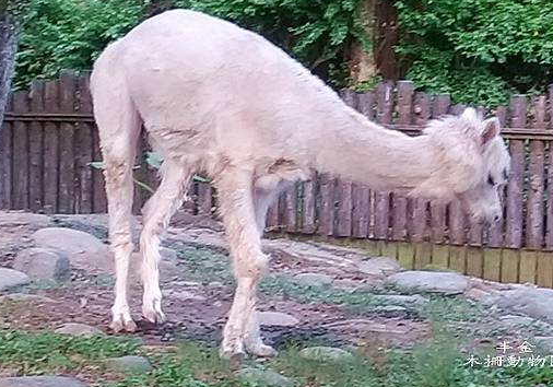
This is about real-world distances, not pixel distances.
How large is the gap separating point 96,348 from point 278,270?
340 cm

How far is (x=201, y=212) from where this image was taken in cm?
1046

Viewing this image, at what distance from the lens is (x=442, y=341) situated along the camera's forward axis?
5.55m

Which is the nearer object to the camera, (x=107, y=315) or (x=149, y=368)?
(x=149, y=368)

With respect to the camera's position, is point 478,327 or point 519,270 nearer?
point 478,327

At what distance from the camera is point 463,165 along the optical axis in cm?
516

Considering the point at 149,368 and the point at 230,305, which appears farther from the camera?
the point at 230,305

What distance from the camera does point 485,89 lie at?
10.7 m

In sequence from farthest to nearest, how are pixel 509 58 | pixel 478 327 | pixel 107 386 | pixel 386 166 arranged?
pixel 509 58
pixel 478 327
pixel 386 166
pixel 107 386

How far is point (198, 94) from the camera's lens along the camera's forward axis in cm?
555

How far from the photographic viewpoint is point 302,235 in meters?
10.1

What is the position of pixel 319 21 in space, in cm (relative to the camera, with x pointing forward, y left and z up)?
(1047, -42, 166)

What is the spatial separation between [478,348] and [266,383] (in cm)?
153

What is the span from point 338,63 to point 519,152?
244cm

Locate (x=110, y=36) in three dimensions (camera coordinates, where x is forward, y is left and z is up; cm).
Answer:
(1061, 162, 154)

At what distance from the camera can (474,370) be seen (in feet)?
16.1

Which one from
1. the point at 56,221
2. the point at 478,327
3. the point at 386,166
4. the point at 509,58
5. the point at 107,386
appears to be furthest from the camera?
the point at 509,58

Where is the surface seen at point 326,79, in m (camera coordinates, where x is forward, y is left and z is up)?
(11.08, -0.51, 1.17)

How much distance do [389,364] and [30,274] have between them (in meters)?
2.95

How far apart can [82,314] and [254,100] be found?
166 centimetres

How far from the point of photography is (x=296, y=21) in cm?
1058

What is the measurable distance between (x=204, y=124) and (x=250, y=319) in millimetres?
1023

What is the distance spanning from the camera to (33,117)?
34.8 feet
